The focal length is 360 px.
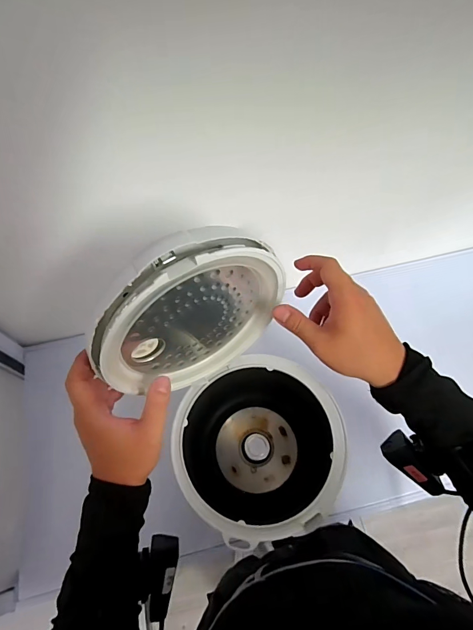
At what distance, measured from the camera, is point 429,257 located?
2.790ft

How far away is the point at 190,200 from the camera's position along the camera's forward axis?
0.84 meters

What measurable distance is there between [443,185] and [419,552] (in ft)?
4.21

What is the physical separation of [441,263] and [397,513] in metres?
1.02

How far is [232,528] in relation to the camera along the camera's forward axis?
0.39 metres

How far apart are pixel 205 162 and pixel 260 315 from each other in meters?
0.53

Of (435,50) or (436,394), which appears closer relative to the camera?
(436,394)

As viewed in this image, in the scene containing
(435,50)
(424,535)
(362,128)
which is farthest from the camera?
(424,535)

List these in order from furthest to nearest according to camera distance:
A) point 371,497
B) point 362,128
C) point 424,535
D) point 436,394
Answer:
point 424,535
point 362,128
point 371,497
point 436,394

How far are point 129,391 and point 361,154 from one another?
0.79 meters

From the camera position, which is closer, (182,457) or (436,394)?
(436,394)

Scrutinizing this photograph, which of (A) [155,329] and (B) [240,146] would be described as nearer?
(A) [155,329]

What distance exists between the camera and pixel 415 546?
1.32m

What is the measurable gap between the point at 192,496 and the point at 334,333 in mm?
240

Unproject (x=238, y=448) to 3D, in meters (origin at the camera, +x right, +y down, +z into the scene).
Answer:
(0.003, 0.189, 0.515)

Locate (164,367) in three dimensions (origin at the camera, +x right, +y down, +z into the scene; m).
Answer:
(-0.079, 0.058, 0.399)

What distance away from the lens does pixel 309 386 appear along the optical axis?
452 millimetres

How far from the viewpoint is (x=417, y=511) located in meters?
1.35

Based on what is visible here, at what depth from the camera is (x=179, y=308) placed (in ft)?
1.11

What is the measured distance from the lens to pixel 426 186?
818 mm

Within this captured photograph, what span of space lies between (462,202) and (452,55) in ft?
0.93

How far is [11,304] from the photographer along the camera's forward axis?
1.970 feet

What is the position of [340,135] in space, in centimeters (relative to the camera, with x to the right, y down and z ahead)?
(24.3, -41.9, 84.6)
